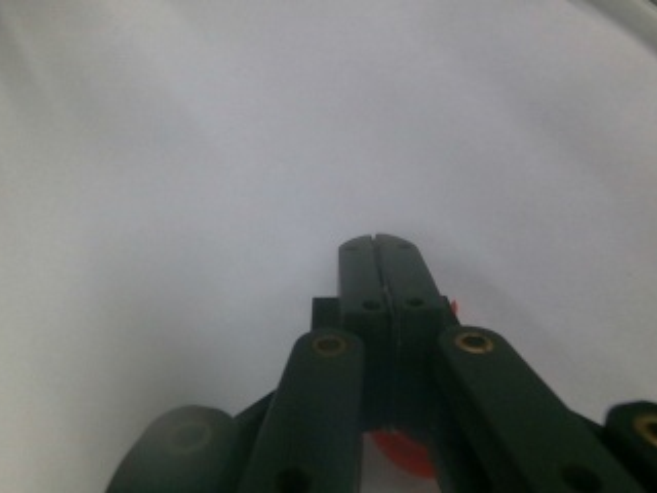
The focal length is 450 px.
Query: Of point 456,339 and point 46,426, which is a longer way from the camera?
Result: point 46,426
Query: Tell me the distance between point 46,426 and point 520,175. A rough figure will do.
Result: 15 cm
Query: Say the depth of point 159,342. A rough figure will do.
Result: 12 cm
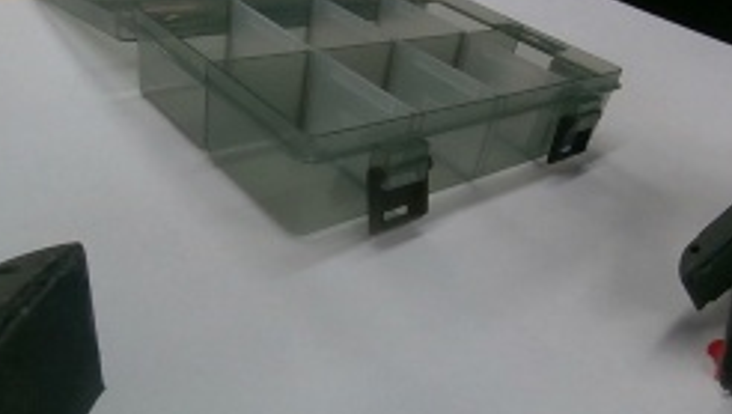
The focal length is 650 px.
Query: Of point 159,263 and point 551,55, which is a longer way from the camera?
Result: point 551,55
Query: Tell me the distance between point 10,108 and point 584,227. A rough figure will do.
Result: 24 cm
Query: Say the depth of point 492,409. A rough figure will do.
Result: 18 cm
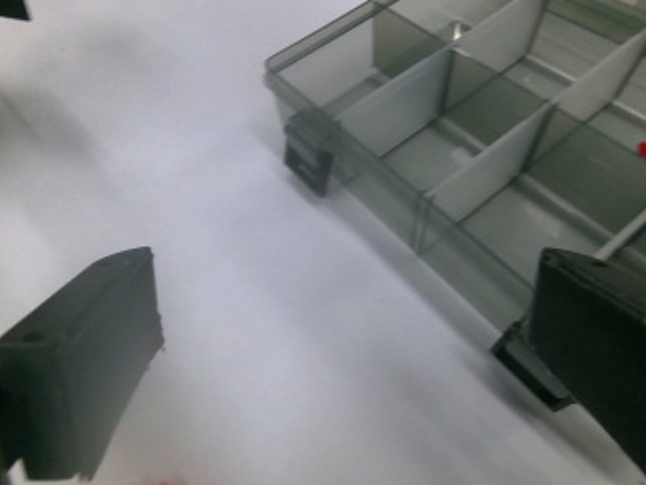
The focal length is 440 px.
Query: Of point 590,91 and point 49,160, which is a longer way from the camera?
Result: point 49,160
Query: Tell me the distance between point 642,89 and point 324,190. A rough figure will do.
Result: 16 cm
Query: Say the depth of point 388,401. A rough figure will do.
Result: 16 cm
